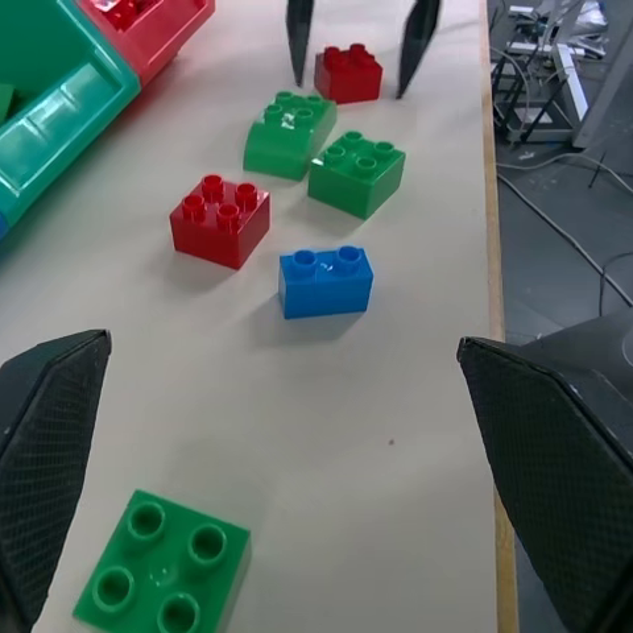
Left/right direction to push the small blue block at x=329, y=282 to the red block at x=219, y=223: left.
Horizontal move in the image needed to bring the red block at x=219, y=223 to the small green block at x=358, y=172: right.
The way the small green block at x=358, y=172 must go, vertically in the frame, to land at the small blue block at x=329, y=282 is down.
